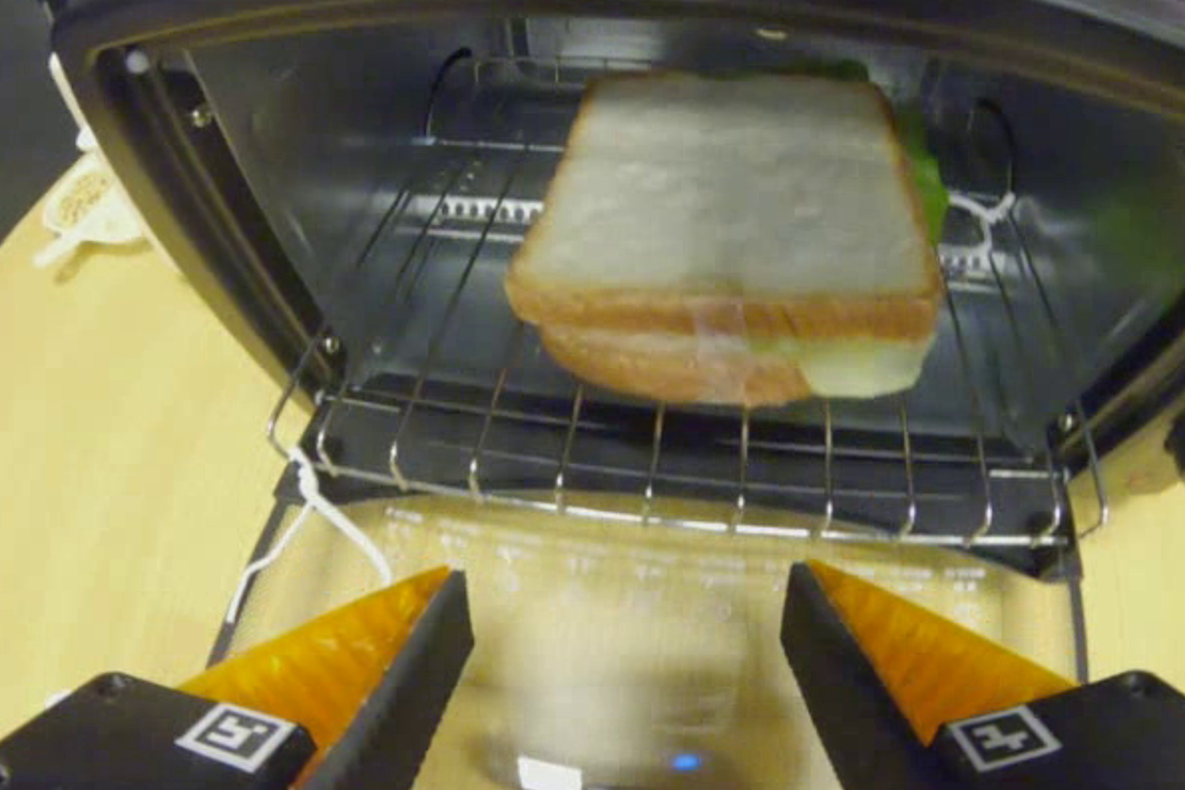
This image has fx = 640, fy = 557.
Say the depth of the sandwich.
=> It's roughly 0.143 meters from the lens.
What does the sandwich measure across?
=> Roughly 0.097 meters.
